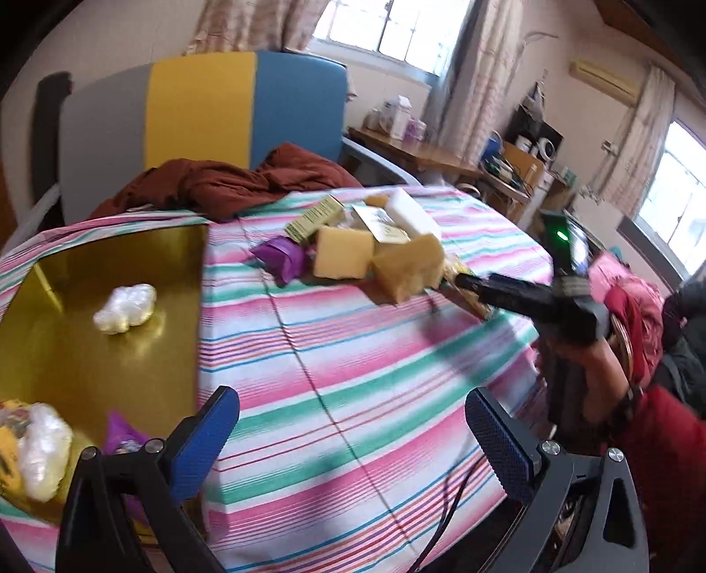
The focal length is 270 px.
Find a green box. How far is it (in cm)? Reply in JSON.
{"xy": [313, 218], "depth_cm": 30.5}
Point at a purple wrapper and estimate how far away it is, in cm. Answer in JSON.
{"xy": [283, 257], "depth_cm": 28.3}
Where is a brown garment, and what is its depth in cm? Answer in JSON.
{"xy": [229, 183], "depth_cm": 36.7}
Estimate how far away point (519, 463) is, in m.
0.06
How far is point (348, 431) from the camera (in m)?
0.19
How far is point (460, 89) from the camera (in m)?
1.12
